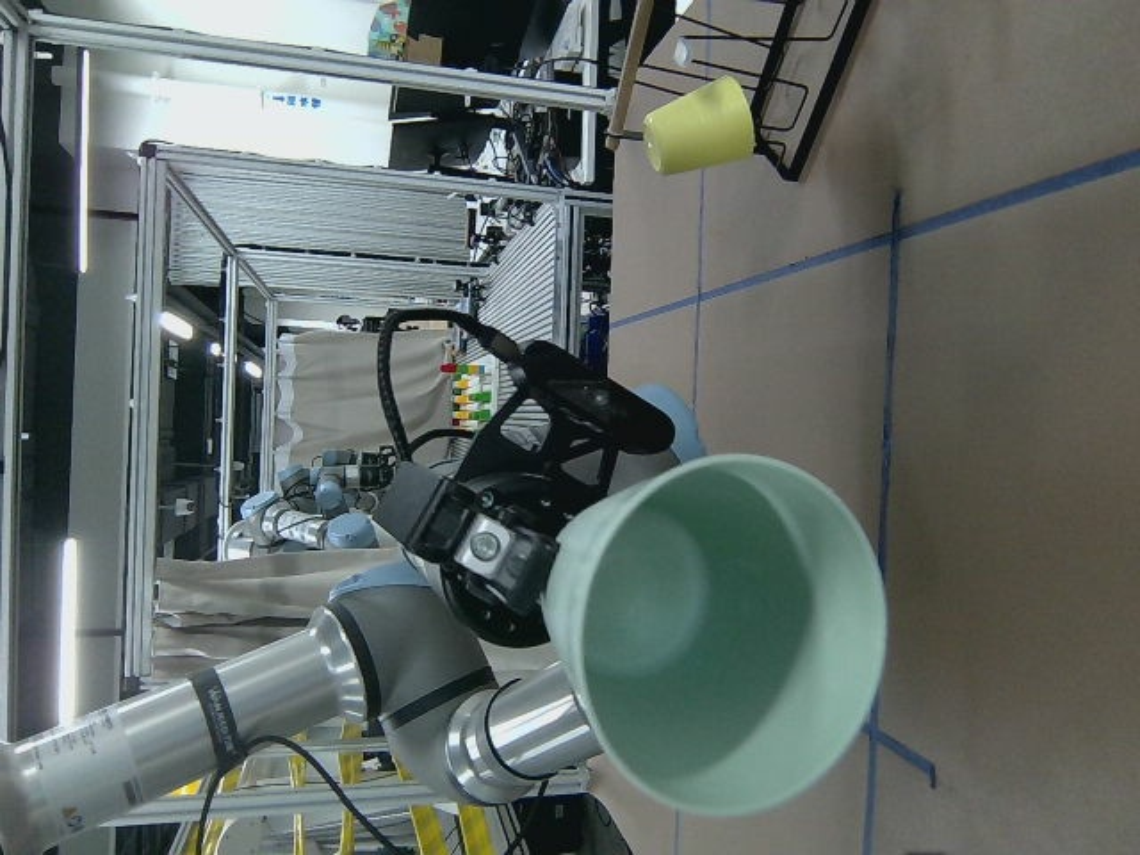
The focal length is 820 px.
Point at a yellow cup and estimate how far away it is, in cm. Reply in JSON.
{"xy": [702, 129], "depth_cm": 73.0}
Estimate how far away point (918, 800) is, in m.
0.605
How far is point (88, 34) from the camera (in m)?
1.196
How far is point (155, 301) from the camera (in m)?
1.866
